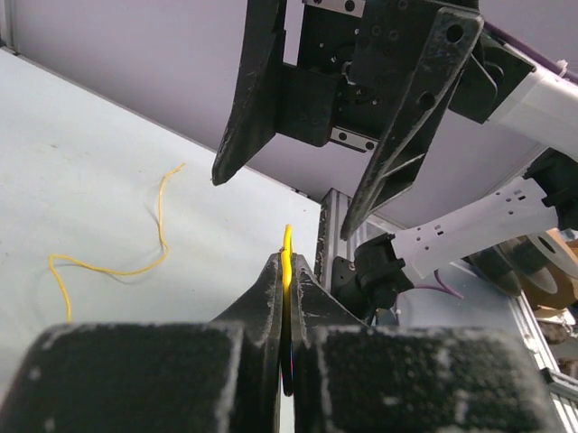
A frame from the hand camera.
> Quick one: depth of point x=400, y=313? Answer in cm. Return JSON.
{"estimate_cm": 65.5}
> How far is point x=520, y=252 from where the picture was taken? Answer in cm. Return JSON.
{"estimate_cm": 86.3}
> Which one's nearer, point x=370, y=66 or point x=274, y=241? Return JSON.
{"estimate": "point x=370, y=66"}
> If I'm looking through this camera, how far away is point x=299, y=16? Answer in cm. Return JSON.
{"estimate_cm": 62.2}
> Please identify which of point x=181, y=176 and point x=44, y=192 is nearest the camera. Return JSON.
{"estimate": "point x=44, y=192"}
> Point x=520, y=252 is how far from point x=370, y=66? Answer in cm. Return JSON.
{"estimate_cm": 85.4}
